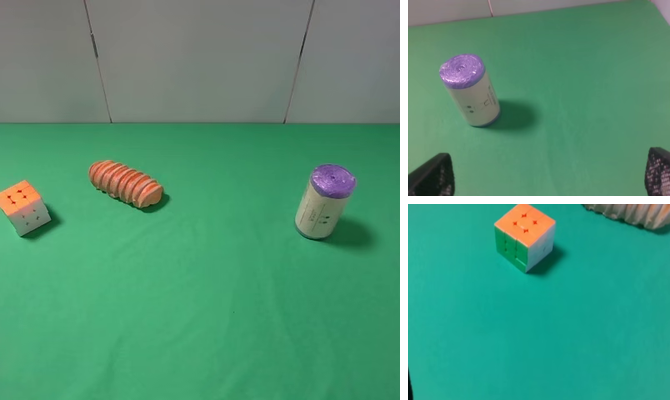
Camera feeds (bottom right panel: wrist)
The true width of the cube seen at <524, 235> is 8.0cm.
